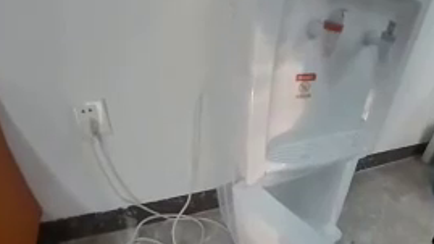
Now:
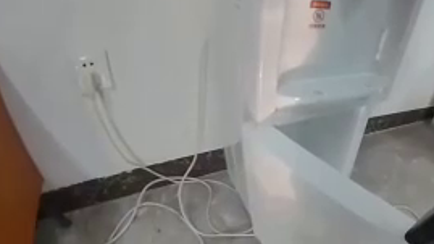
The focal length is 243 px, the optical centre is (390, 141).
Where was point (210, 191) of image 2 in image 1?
[203, 229]
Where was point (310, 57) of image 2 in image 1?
[297, 123]
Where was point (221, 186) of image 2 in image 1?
[214, 224]
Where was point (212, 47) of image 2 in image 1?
[206, 98]
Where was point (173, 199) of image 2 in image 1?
[167, 236]
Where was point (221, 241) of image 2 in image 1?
out of view
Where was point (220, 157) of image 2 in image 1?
[212, 196]
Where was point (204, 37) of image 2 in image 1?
[198, 89]
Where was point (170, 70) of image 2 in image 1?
[166, 118]
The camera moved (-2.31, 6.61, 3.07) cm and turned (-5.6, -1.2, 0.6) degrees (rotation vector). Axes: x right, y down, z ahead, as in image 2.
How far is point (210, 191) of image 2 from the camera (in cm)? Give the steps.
Match in image 1: (203, 229)
Lens distortion: too large to triangulate
Depth ≈ 63.7 cm
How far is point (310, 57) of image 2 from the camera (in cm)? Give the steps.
Match in image 1: (297, 123)
Lens distortion: too large to triangulate
Depth ≈ 37.4 cm
